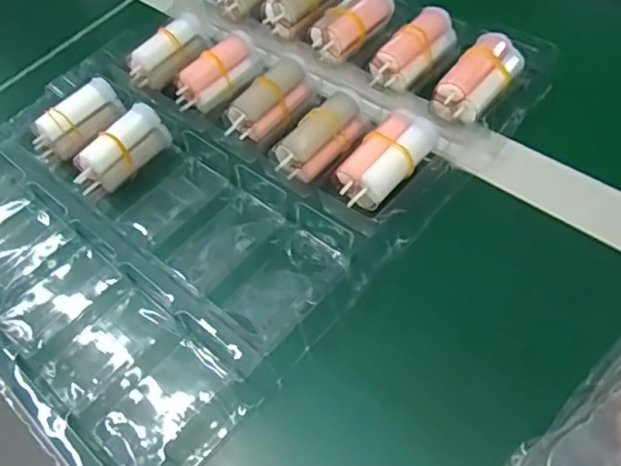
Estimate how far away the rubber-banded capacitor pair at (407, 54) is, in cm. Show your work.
Opposite edges: (371, 84), (450, 16)
Physical span ≈ 7.3 cm
Span in the image = √((450 - 371)² + (84 - 16)²) = 104 px
Focal length ≈ 570 px
Distance = focal length · physical span / span in the image = 570 · 7.3 / 104 = 40.0 cm
